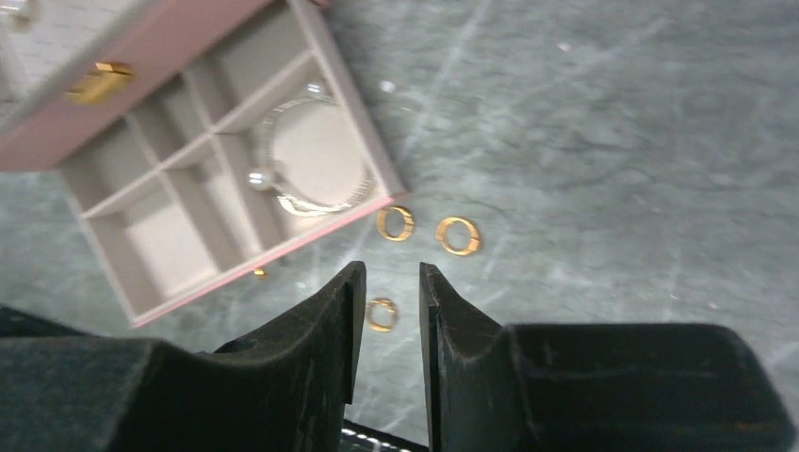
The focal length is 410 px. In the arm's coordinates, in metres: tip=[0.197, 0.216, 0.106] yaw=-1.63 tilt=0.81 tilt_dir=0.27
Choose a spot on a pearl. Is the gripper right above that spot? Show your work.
Pearl: at (262, 174)
Spot straight below the gripper: (450, 237)
Gap right in the picture ≈ -0.112 m
Gap up in the picture ≈ 0.036 m
Picture right, in the arm's axes = (cos(yaw), sin(yaw)) = (cos(-1.63), sin(-1.63)) = (-0.059, -0.998)
Picture up, in the arm's axes = (-sin(yaw), cos(yaw)) = (0.998, -0.059)
Move = gap right × picture right + gap up × picture up = -0.112 × (-0.059, -0.998) + 0.036 × (0.998, -0.059) = (0.043, 0.110) m
Goal = tip + move = (0.197, 0.216) + (0.043, 0.110) = (0.240, 0.326) m
Distance to move = √(0.043² + 0.110²) = 0.118 m
Lined up (within 0.02 m)? 0.118 ≥ 0.02, so no
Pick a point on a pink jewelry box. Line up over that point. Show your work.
Pink jewelry box: at (151, 151)
Spot straight below the gripper: (450, 237)
Gap right in the picture ≈ -0.186 m
Gap up in the picture ≈ 0.052 m
Picture right, in the arm's axes = (cos(yaw), sin(yaw)) = (cos(-1.63), sin(-1.63)) = (-0.059, -0.998)
Picture up, in the arm's axes = (-sin(yaw), cos(yaw)) = (0.998, -0.059)
Move = gap right × picture right + gap up × picture up = -0.186 × (-0.059, -0.998) + 0.052 × (0.998, -0.059) = (0.063, 0.183) m
Goal = tip + move = (0.197, 0.216) + (0.063, 0.183) = (0.260, 0.399) m
Distance to move = √(0.063² + 0.183²) = 0.194 m
Lined up before the move (within 0.02 m)? 0.194 ≥ 0.02, so no
